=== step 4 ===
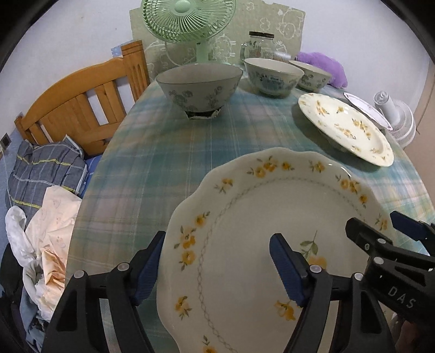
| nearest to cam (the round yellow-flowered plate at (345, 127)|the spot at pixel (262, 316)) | The spot at pixel (262, 316) |
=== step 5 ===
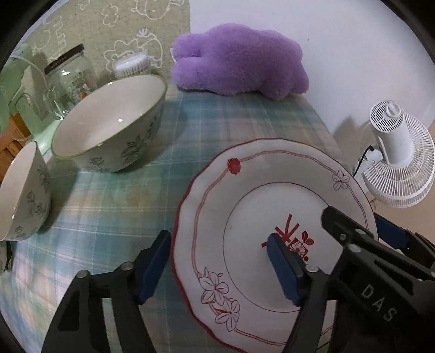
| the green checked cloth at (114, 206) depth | 13.9cm |
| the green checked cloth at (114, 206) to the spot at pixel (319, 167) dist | 20.1cm |
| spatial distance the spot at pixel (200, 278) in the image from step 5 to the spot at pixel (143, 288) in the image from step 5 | 3.6cm |
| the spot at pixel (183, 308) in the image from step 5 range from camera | 10.2cm |
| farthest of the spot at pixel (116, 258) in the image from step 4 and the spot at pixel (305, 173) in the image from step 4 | The spot at pixel (305, 173) in the image from step 4 |
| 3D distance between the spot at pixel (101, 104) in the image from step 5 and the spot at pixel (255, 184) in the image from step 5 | 19.2cm |
